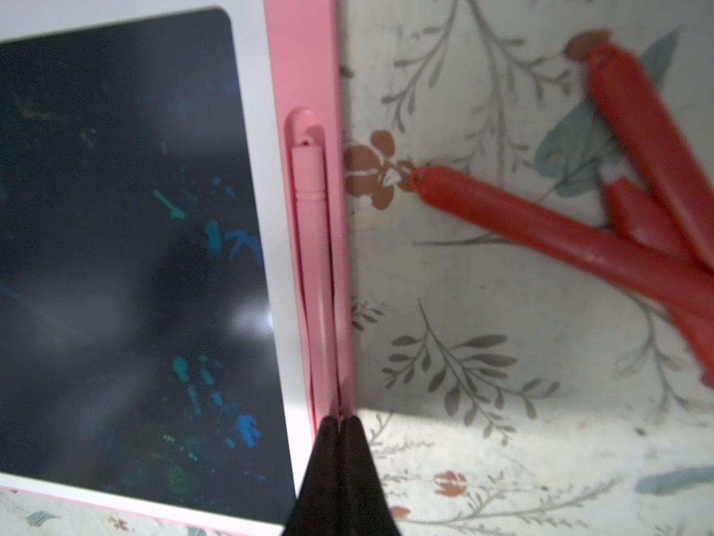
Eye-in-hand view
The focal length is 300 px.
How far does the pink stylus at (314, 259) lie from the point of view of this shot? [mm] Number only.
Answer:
82
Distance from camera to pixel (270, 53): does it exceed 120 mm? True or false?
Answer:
false
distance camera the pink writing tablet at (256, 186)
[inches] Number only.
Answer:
3.1
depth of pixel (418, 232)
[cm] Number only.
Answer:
8.2
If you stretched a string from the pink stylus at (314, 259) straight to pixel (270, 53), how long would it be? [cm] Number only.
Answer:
4.7
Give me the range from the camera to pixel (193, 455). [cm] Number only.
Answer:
11.9
